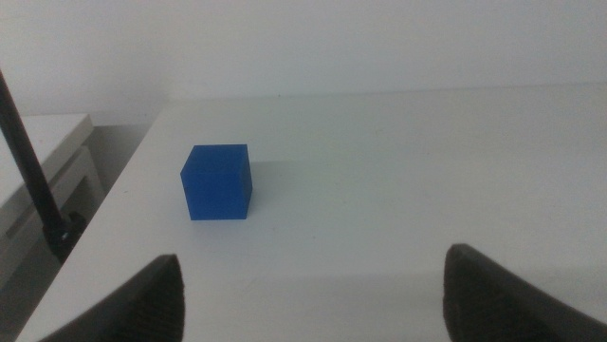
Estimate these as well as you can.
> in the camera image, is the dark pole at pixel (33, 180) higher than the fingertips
Yes.
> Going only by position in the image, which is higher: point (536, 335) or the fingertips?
In the image, the fingertips appear higher than point (536, 335).
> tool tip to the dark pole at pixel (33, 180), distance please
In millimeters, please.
That's about 387 millimeters.
